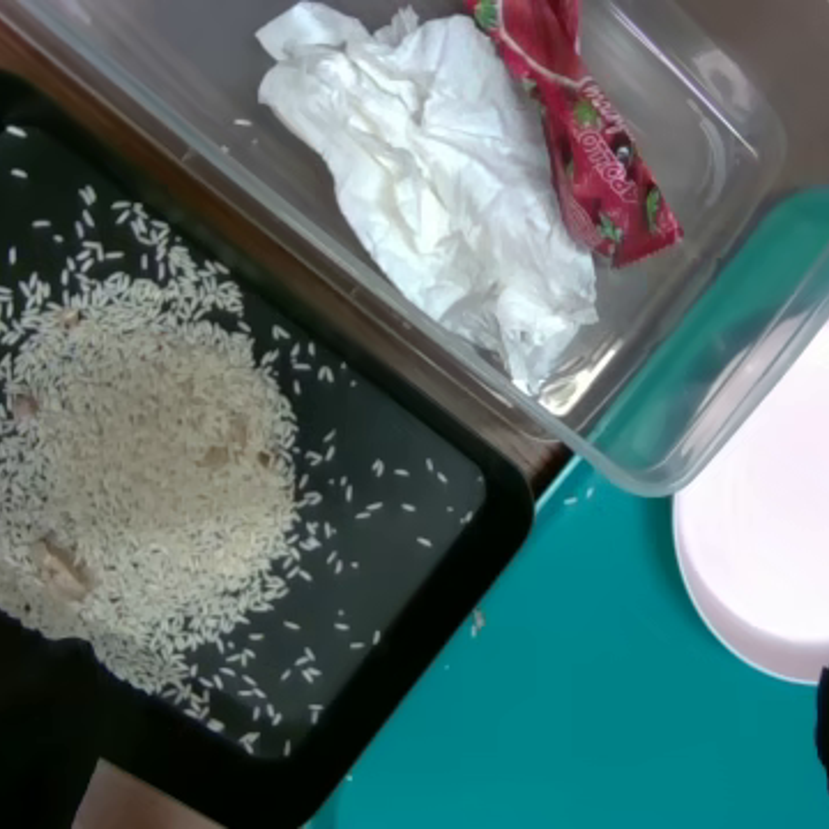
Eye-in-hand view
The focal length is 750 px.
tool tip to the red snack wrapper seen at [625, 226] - 22.9 cm
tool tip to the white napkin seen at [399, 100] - 24.7 cm
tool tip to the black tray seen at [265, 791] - 28.4 cm
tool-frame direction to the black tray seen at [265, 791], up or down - down
